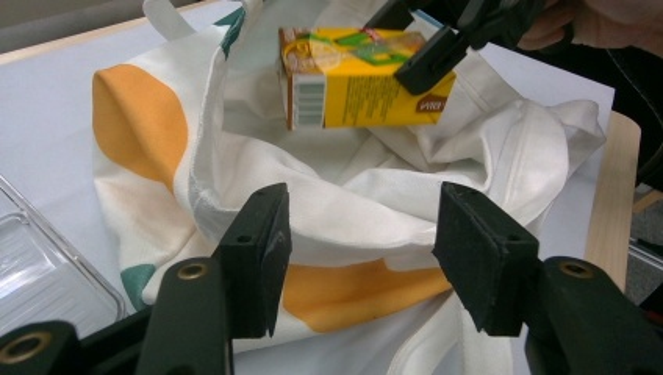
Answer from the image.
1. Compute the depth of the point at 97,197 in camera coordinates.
About 0.229 metres
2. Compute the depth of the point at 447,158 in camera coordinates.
About 0.237 metres
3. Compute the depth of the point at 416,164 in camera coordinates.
About 0.270 metres
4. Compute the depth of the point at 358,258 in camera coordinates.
About 0.167 metres
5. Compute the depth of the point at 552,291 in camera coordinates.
About 0.064 metres
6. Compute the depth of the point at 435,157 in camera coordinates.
About 0.249 metres
